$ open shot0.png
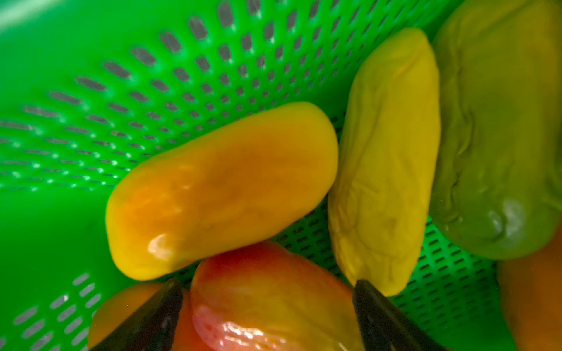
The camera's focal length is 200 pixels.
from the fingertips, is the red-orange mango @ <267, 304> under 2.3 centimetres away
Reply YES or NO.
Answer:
YES.
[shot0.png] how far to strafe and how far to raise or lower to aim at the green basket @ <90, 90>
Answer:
Left 6 centimetres; up 8 centimetres.
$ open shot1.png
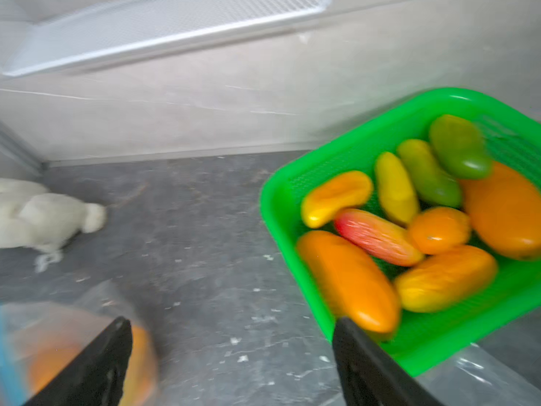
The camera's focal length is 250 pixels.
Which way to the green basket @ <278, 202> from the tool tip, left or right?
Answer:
Right.
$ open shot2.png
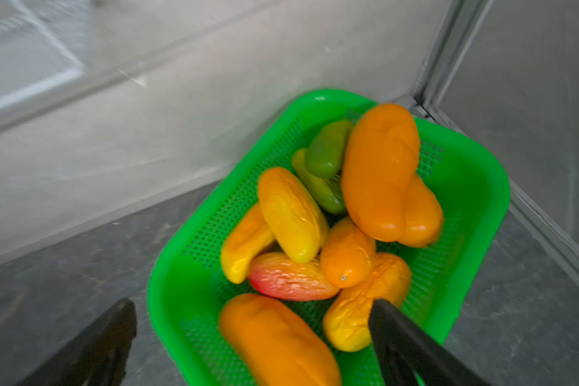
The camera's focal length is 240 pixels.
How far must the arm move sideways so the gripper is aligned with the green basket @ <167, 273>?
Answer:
Left 11 centimetres.
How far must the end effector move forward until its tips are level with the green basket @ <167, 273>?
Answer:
15 centimetres.
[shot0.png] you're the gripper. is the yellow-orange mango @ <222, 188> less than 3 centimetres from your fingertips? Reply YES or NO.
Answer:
NO.
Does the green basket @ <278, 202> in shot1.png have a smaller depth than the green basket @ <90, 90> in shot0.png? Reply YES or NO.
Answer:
NO.
